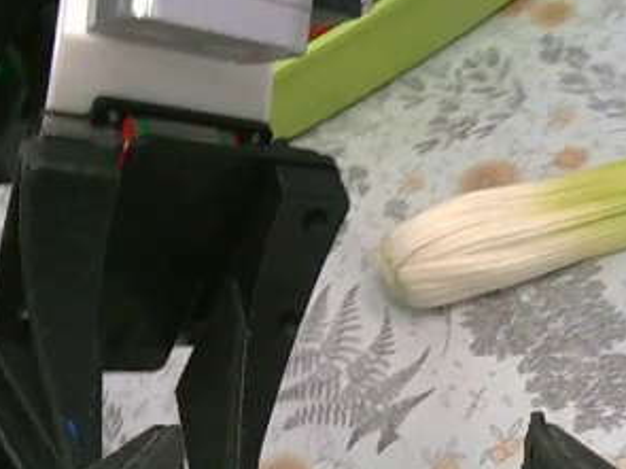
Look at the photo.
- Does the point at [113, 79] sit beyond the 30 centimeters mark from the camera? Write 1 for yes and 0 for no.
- 0
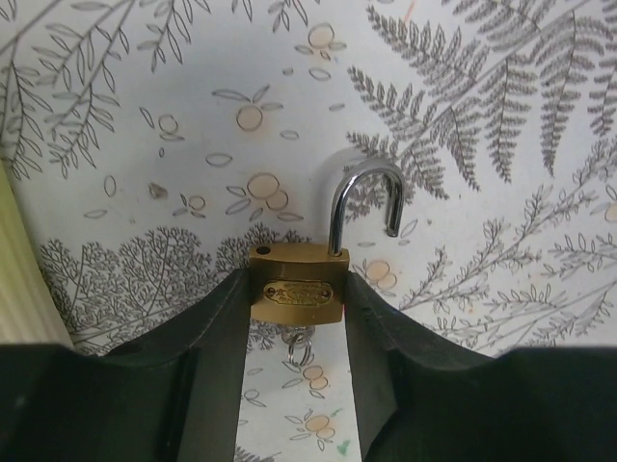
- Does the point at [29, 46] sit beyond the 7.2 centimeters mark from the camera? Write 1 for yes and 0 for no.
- 1
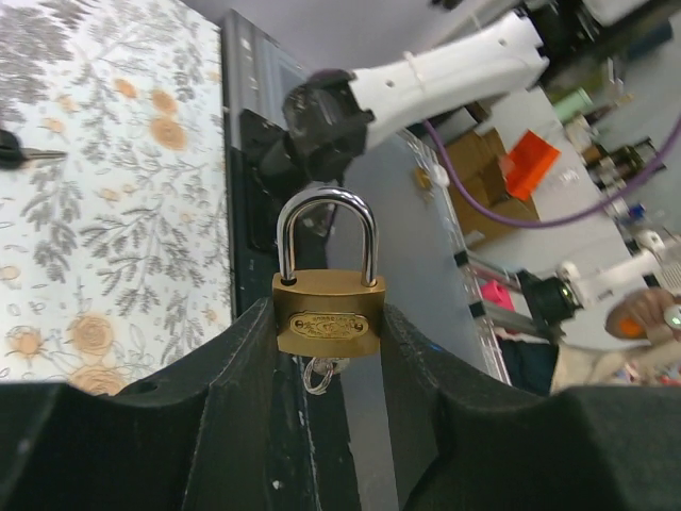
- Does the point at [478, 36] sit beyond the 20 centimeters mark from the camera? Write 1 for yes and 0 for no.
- 1
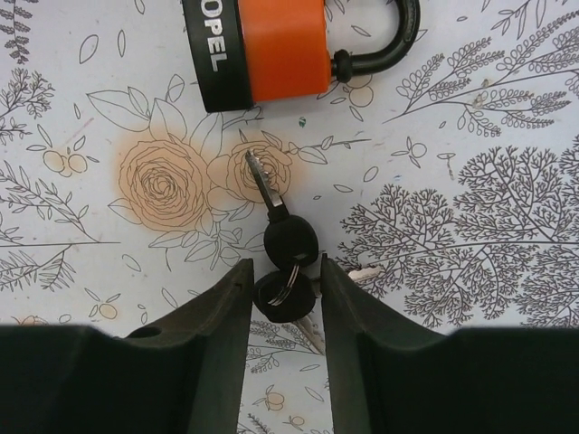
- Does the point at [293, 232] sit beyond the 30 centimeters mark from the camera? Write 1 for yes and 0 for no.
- 0
